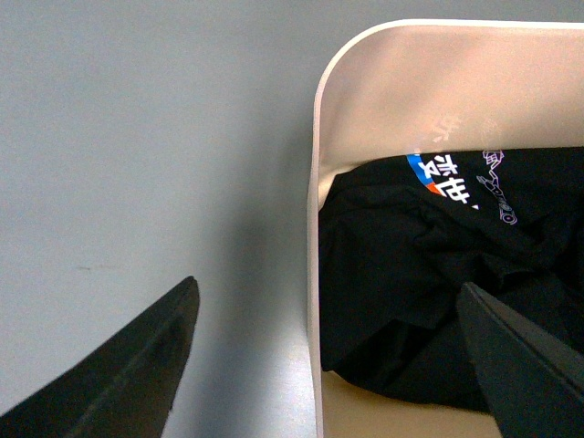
1. How far forward until the jaws are level with the dark cloth at (499, 223)? No need to be exact. Write numbers in words.
twenty-one centimetres
2. How far left/right must the TCP travel to sit in line with the dark cloth at (499, 223)? No need to be exact. Write numbers in words.
right by eighteen centimetres
